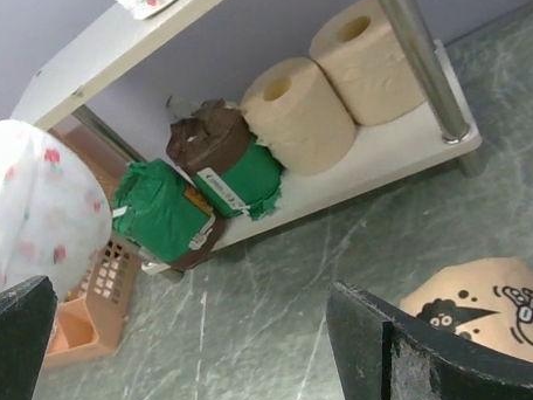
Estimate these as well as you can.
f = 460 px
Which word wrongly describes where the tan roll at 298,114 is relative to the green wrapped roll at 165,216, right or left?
left

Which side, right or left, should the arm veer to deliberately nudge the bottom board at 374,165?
right

